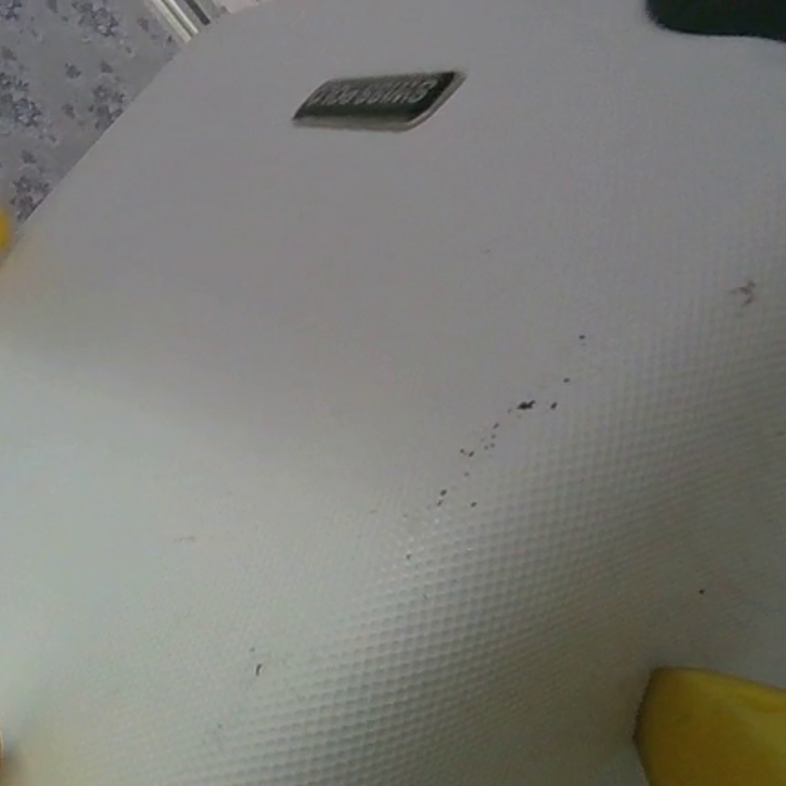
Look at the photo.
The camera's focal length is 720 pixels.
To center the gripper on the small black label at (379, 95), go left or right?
right

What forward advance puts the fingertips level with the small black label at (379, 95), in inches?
4

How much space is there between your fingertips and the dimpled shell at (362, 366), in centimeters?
5

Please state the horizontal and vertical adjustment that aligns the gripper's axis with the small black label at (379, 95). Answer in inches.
right by 1, up by 3

